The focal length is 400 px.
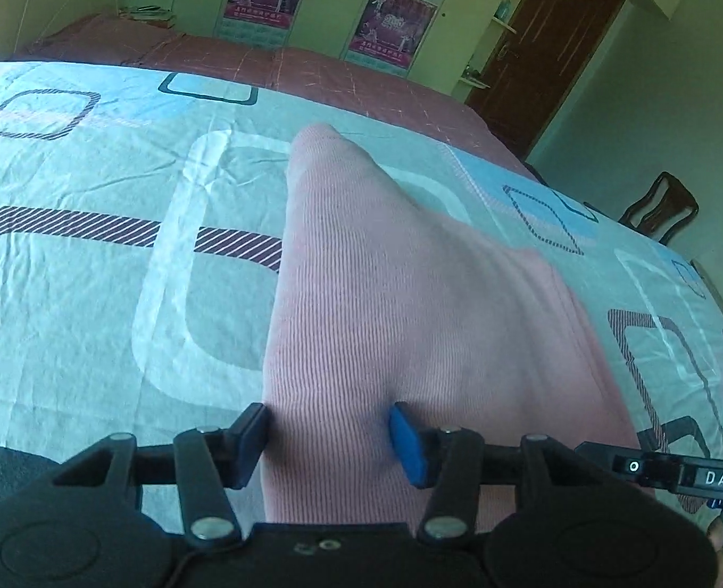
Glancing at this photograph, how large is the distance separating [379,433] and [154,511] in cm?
9.0

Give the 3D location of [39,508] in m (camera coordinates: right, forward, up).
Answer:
(-0.056, 0.044, -0.037)

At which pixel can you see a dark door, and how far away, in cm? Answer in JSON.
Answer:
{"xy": [554, 39], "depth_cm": 241.6}

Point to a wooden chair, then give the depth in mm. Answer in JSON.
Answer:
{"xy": [660, 210], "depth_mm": 1996}

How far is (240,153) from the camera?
29.1cm

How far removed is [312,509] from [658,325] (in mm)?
524

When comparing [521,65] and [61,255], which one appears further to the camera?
[521,65]

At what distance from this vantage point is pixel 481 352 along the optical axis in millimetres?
183

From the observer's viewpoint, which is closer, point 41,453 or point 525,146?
point 41,453

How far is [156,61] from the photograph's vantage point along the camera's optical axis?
3.550 ft

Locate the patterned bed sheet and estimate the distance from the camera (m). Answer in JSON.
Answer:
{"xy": [75, 305], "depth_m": 0.154}

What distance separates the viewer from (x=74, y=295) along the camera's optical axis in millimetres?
157

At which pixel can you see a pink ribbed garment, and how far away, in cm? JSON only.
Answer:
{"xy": [394, 305], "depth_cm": 17.0}

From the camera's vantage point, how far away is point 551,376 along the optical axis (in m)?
0.208

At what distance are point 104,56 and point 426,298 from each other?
4.604 feet

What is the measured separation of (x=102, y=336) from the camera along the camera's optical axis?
0.498ft

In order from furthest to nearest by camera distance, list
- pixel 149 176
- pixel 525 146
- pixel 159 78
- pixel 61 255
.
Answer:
pixel 525 146
pixel 159 78
pixel 149 176
pixel 61 255

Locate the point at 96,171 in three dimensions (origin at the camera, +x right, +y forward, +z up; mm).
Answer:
(-178, 217, 87)

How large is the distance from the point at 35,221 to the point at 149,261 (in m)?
0.084

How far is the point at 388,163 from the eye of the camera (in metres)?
0.376

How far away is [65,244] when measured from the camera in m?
0.172

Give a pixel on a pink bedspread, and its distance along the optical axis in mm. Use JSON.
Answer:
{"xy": [288, 66], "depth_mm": 1261}
